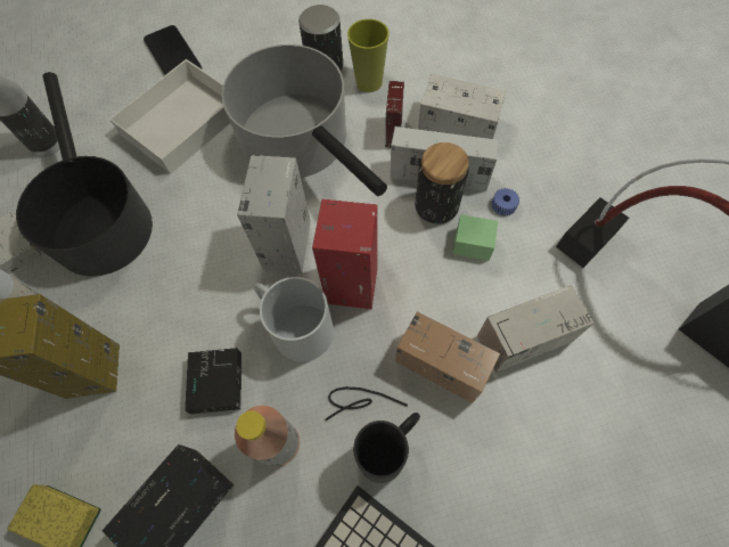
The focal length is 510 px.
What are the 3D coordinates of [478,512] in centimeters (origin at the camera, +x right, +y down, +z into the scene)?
(15.0, 31.3, 67.4)

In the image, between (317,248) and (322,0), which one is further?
(322,0)

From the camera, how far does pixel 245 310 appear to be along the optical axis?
0.801 metres

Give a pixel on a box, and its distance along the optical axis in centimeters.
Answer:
[460,107], 87.0 centimeters

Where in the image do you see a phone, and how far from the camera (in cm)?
(170, 48), 103.2 cm

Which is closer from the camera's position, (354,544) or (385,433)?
(354,544)

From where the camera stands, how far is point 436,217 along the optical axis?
2.725ft

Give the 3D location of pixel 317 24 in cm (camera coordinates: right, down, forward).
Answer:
(-8.3, -43.9, 90.5)

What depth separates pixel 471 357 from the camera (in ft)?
2.244

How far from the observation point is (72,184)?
0.855 meters

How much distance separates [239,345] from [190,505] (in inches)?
9.20

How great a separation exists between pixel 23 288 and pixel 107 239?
5.79 inches

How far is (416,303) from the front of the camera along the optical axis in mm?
798

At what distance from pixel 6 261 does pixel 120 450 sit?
364 millimetres

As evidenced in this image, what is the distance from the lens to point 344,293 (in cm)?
75.0

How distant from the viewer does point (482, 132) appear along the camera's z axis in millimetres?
889

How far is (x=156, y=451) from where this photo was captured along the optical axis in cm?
71.6

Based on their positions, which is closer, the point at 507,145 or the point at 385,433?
the point at 385,433

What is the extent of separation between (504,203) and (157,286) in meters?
0.577
